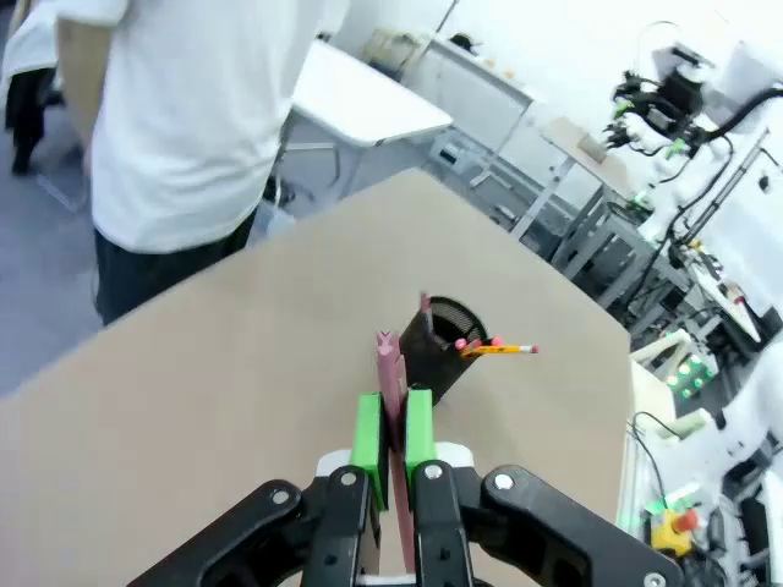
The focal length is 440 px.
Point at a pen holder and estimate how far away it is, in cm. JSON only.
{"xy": [436, 366], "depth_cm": 44.5}
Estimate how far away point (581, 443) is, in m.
0.570
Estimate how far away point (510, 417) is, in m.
0.547
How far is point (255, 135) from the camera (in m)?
0.605
